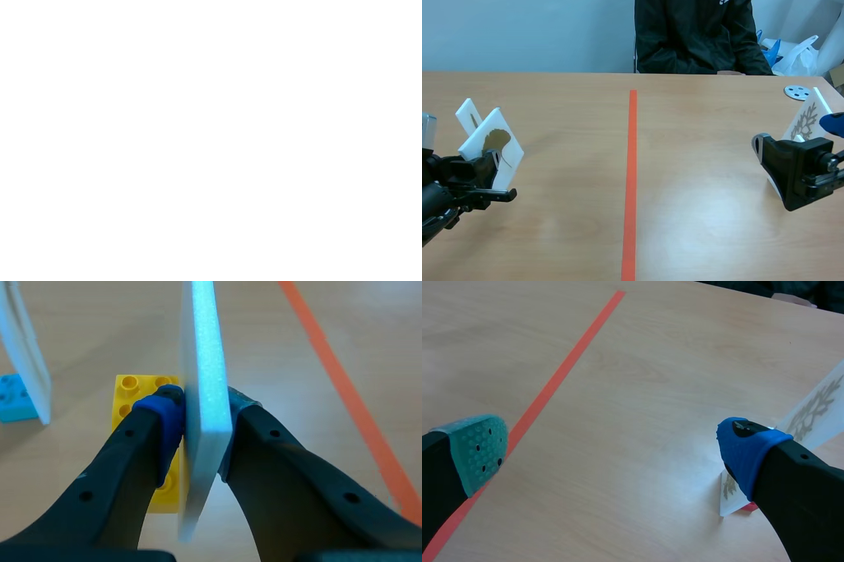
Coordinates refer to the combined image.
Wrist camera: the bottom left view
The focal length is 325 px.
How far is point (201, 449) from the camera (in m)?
0.081
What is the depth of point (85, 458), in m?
0.238
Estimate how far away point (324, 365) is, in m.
0.316
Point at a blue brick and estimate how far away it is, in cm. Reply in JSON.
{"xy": [12, 398], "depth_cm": 24.0}
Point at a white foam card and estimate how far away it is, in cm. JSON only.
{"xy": [203, 336], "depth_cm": 8.8}
